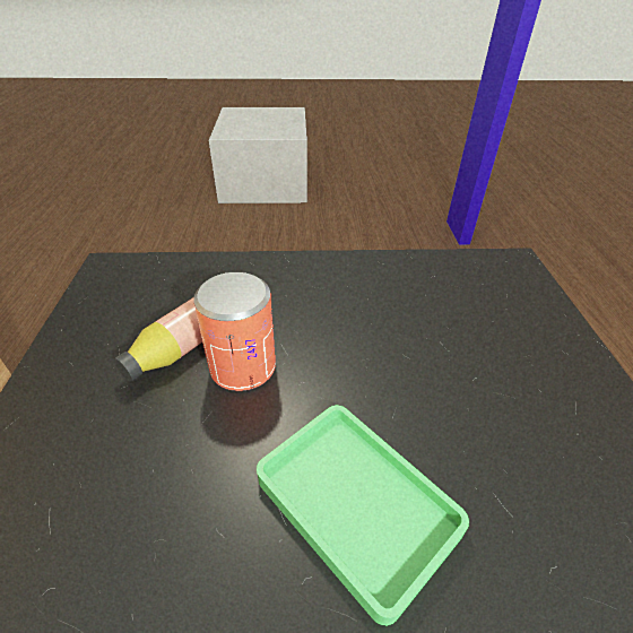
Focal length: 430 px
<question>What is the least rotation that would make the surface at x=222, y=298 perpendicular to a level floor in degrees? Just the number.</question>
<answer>90</answer>
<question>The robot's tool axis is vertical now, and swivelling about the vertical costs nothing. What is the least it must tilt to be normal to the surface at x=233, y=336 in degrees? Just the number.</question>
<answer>90</answer>
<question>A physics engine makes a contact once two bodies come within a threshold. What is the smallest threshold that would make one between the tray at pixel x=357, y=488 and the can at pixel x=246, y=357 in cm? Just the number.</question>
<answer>7.9</answer>
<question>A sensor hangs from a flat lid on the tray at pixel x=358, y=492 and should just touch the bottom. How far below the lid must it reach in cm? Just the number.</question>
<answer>1.4</answer>
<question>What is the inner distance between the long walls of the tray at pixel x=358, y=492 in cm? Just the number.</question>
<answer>9.6</answer>
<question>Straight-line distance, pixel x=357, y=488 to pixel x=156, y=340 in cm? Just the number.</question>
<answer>25.5</answer>
